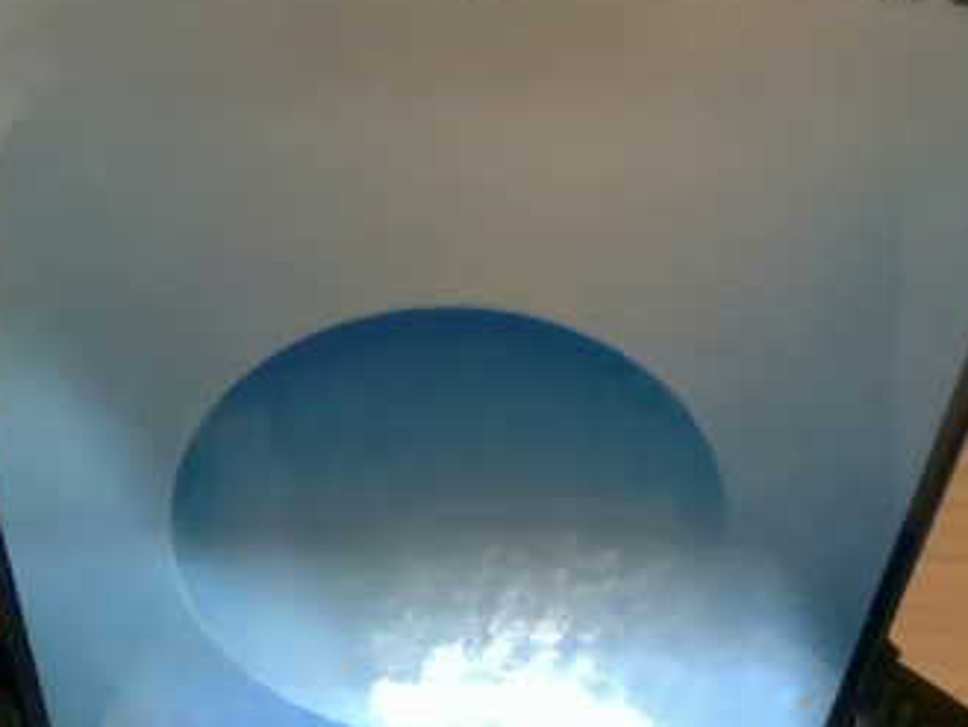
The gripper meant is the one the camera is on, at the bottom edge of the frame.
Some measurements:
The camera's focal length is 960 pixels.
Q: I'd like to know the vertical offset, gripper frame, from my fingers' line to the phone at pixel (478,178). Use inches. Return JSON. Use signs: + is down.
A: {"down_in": -2.2}
